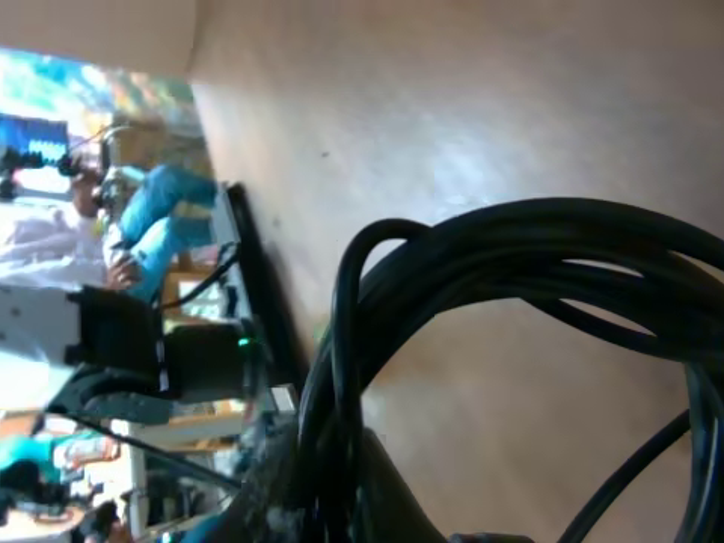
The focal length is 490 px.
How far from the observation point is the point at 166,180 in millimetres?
1678

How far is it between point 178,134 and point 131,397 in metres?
2.281

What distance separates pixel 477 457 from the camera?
218 millimetres

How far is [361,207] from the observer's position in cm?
30.3

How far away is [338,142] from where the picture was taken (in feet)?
1.075

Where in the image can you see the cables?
[579,240]

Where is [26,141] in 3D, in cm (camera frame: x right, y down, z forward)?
(-144.2, -56.1, 200.3)

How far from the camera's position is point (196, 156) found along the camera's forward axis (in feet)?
7.532

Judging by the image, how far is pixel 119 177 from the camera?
2.018 metres

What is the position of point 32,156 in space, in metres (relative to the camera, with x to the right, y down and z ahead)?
(-1.422, -0.498, 2.014)

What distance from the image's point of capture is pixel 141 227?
1.641 meters

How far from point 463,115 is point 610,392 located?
5.14 inches

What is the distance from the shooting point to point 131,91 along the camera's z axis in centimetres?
219.1

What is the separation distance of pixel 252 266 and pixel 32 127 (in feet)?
7.046

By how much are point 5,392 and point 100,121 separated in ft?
7.493

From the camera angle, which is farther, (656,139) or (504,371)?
(504,371)

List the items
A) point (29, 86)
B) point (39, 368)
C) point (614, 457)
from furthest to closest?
point (29, 86), point (39, 368), point (614, 457)

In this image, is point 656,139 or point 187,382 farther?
point 187,382
